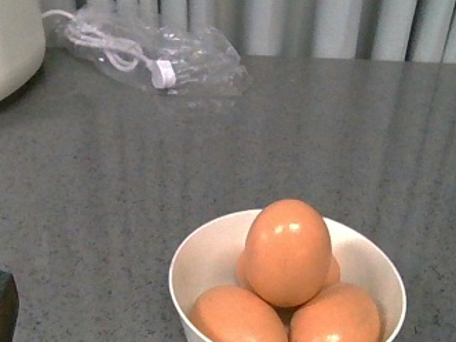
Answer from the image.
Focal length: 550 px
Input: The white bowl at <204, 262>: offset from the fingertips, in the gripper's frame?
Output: 0.2 centimetres to the right, 13.3 centimetres down, 17.0 centimetres forward
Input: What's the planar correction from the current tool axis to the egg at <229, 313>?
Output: 1.3 centimetres to the right, 12.4 centimetres down
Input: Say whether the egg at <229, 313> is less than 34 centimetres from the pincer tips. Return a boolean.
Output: true
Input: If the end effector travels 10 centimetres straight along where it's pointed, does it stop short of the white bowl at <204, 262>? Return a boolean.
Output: true
